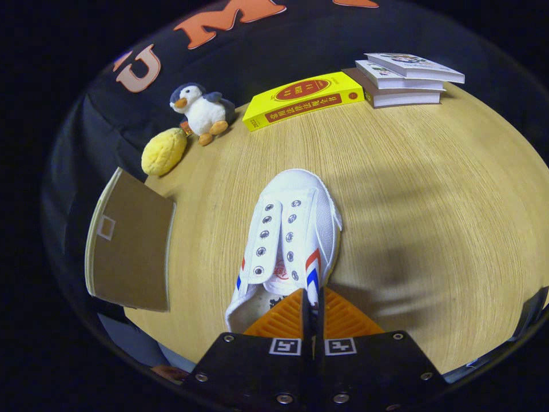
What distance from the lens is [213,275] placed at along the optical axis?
241 mm

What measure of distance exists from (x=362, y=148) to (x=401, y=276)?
0.663 ft

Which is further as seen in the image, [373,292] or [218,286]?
[218,286]

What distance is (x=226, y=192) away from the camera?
31.5 centimetres

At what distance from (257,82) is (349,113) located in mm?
450

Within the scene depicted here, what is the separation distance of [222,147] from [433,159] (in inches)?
16.57

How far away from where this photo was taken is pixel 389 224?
168 mm

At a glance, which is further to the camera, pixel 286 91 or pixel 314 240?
pixel 286 91

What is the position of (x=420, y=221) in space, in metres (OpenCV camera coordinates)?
(0.150, 0.018, 0.152)

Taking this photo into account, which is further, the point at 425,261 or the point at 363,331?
the point at 425,261

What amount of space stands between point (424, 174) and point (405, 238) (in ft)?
0.330

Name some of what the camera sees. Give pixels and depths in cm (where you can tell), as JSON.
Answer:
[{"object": "penguin toy", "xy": [201, 111], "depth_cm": 40.7}, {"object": "brown box", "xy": [130, 246]}, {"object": "white shoe", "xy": [290, 240], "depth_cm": 15.8}, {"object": "yellow soft toy", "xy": [164, 151], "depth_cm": 45.2}, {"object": "yellow book", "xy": [304, 98], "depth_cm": 31.4}, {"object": "wooden table", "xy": [427, 200], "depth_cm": 15.8}]

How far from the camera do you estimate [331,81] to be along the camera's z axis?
326 mm

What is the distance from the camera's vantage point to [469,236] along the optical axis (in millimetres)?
113

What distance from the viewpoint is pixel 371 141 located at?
237 mm

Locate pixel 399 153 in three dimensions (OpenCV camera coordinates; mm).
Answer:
(165, -86, 205)

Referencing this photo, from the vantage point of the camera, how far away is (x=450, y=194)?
14.5cm

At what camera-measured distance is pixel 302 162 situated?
27.1cm
